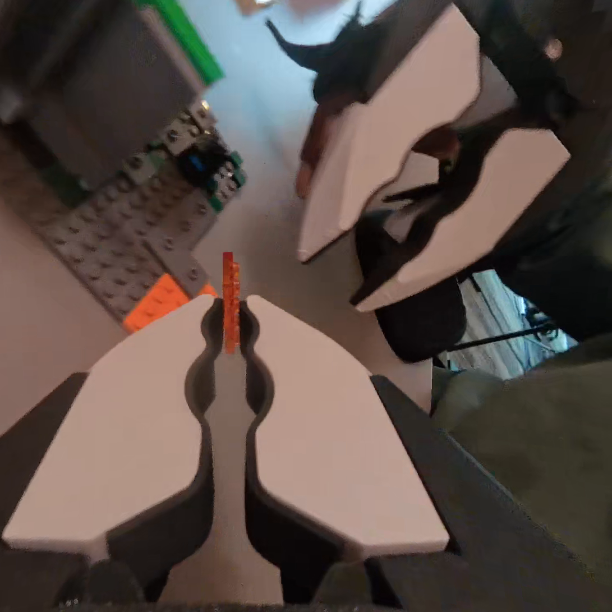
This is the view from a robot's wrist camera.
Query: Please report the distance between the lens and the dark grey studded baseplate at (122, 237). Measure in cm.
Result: ~16.8 cm.
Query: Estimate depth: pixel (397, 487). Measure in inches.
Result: ~2.9 in.
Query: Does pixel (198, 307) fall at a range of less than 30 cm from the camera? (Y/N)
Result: Y.
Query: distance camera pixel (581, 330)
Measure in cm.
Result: ~44.0 cm.
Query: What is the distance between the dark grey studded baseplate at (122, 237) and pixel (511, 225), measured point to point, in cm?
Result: ~14.8 cm.
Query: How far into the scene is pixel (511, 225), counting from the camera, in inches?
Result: ~7.4 in.
